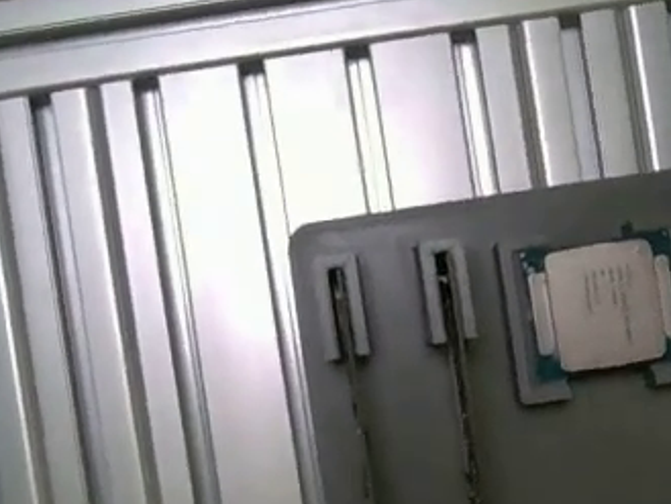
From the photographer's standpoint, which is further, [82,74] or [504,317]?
[82,74]

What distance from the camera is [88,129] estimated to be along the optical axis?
0.307 metres

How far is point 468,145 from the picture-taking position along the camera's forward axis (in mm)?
304

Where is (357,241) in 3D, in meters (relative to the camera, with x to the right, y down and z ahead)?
(0.008, -0.003, 0.292)

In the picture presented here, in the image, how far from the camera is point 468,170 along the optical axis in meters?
0.300

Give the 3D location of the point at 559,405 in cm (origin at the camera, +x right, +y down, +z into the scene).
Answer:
(8.1, 5.5, 28.1)

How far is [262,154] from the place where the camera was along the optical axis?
30.7 cm

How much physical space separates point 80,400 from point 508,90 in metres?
0.197

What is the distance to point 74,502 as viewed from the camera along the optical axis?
11.46 inches

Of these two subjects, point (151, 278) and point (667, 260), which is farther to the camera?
point (151, 278)

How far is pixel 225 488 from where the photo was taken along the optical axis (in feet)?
0.950

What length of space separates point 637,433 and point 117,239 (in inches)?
8.00

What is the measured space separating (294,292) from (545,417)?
101 mm

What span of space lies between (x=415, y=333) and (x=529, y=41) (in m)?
0.117

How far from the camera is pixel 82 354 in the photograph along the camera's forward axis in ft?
0.988

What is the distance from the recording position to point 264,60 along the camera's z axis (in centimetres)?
31.0

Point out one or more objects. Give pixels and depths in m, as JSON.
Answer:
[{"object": "square silver processor chip", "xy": [612, 305], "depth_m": 0.272}, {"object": "slatted table", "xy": [121, 360], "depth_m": 0.297}]
